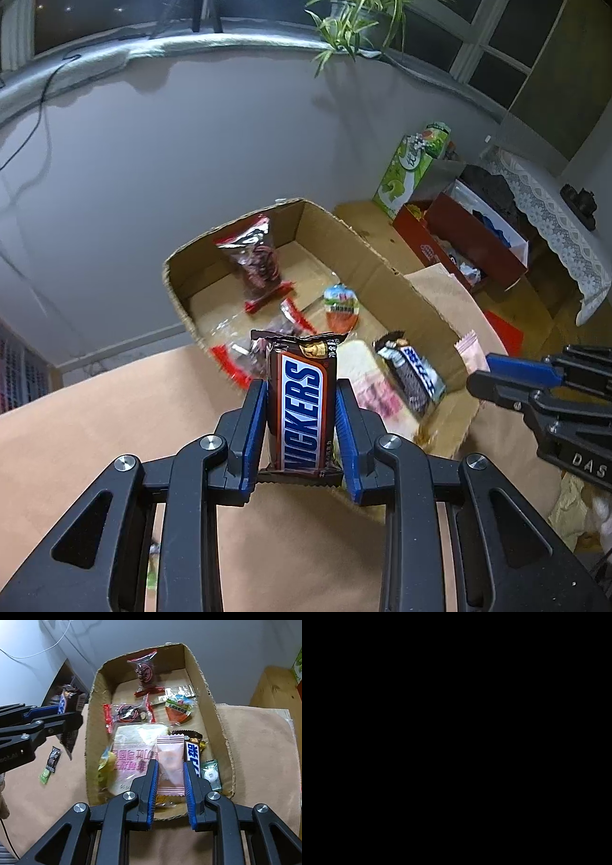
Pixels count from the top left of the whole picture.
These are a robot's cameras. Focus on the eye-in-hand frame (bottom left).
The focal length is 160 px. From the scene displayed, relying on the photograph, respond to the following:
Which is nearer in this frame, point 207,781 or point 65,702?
point 207,781

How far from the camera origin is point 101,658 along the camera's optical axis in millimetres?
661

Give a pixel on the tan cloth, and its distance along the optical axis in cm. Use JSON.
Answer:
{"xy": [259, 742], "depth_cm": 20.6}

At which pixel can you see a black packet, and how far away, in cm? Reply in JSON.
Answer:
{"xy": [54, 759], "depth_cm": 28.3}

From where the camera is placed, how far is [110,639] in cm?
55.3

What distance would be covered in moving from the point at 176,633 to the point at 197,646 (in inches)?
4.00

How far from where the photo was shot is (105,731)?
0.254 meters

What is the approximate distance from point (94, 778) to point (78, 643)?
66.9cm

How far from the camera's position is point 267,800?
0.576 ft

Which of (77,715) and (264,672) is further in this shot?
(264,672)

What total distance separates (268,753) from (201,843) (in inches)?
6.50

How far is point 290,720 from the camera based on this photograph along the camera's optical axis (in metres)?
0.198

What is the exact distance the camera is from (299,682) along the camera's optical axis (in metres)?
0.421

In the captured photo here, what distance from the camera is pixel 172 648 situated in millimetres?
247

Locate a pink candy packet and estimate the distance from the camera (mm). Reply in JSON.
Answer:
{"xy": [170, 765], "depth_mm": 124}

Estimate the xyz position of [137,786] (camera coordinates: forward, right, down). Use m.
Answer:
(0.094, -0.008, 0.027)

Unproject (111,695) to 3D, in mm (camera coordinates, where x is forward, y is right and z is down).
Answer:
(299, -79, -90)

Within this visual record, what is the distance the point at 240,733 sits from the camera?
0.724ft

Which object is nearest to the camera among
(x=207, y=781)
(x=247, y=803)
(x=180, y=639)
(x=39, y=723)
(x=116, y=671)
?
(x=207, y=781)

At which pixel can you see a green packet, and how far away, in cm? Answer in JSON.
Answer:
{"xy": [44, 777], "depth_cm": 28.0}

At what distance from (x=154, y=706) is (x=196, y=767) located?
0.426 ft
